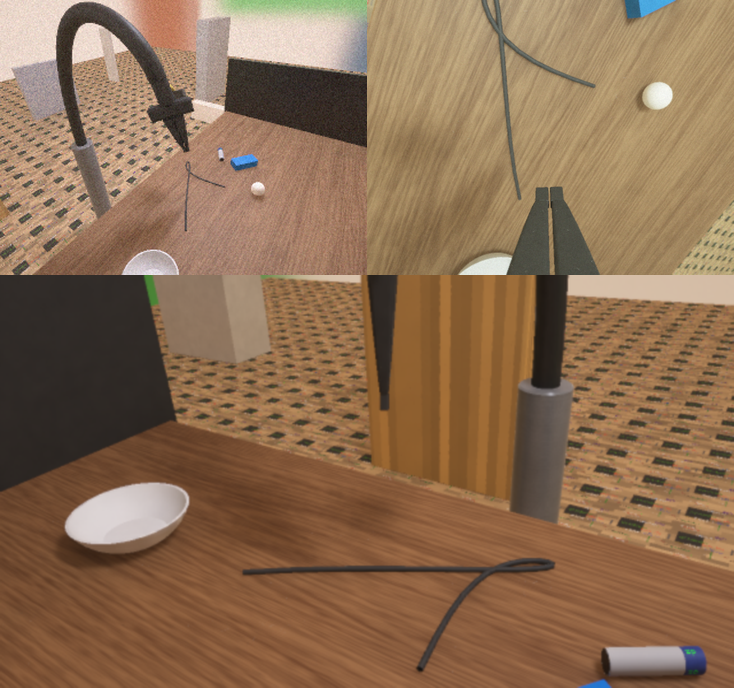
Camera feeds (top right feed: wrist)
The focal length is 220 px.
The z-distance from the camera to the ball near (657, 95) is 13.0 inches.
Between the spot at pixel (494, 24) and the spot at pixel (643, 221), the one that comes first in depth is the spot at pixel (494, 24).
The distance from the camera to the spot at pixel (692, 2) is 12.9 inches.
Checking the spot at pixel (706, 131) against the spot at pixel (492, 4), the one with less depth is the spot at pixel (492, 4).
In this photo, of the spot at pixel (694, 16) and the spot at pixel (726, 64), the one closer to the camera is the spot at pixel (694, 16).
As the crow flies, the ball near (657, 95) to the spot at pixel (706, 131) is 8.6 inches.
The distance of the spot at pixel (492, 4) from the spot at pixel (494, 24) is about 0.8 inches.
